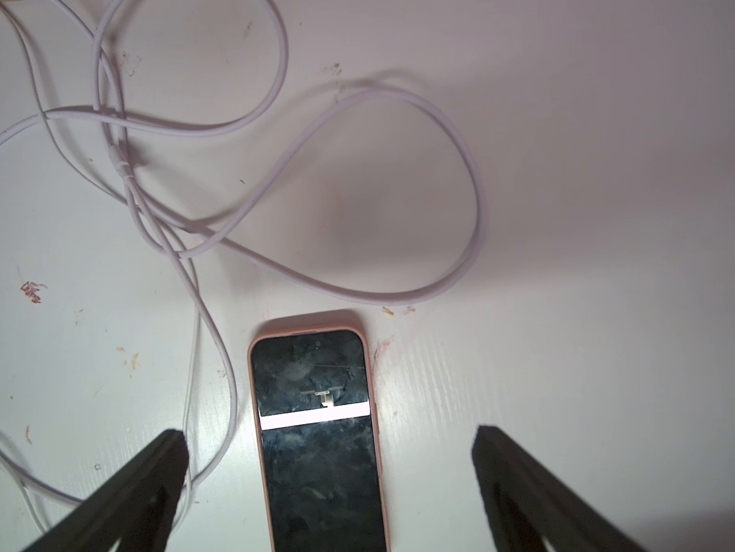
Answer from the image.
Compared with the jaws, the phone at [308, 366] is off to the left.
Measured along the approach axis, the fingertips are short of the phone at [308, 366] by 83 mm.
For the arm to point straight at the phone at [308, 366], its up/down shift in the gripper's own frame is 45 mm down.
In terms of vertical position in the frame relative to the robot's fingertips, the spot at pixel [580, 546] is further down.
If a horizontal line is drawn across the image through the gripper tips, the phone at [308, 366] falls above it.
